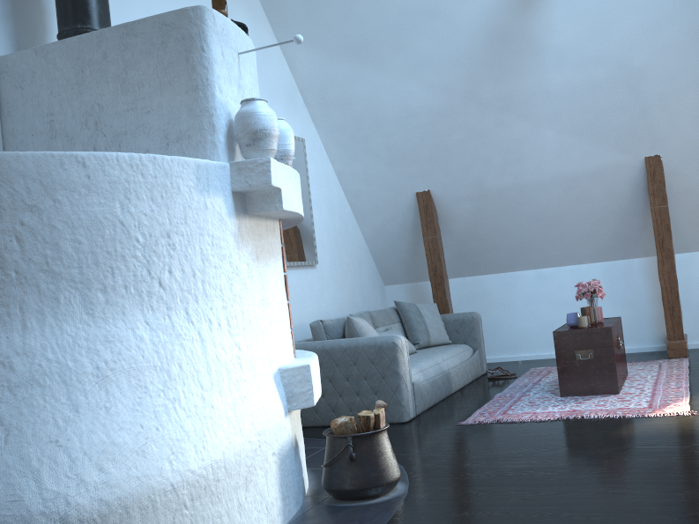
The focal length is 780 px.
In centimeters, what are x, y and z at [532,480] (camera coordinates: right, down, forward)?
(85, 102, 361)

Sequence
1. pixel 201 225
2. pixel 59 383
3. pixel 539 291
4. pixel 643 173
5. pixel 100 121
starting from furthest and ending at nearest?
pixel 539 291 > pixel 643 173 > pixel 100 121 > pixel 201 225 > pixel 59 383

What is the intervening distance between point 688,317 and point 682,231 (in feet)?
2.87

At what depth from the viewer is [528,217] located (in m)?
7.78

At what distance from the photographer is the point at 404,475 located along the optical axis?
4023mm

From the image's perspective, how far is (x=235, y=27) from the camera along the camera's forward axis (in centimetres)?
376

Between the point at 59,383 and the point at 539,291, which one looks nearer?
the point at 59,383

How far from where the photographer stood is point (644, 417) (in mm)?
4661

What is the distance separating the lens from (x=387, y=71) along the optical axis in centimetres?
707

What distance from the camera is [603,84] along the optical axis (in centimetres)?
665

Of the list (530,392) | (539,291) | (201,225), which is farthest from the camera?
(539,291)

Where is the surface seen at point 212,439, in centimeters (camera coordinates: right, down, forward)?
(-51, 66, 295)

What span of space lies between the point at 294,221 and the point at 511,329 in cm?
468

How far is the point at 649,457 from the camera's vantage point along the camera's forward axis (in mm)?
3751

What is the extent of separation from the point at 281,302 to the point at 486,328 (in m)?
4.94

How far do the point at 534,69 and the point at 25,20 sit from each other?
4.12m

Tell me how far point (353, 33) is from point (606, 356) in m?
3.51

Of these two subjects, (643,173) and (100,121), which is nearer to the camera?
(100,121)

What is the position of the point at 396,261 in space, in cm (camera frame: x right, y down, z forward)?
(52, -1, 859)

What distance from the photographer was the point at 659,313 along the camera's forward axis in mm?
7706

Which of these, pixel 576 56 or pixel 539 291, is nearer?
pixel 576 56

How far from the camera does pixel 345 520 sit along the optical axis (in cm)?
337

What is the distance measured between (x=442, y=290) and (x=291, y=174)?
444 centimetres
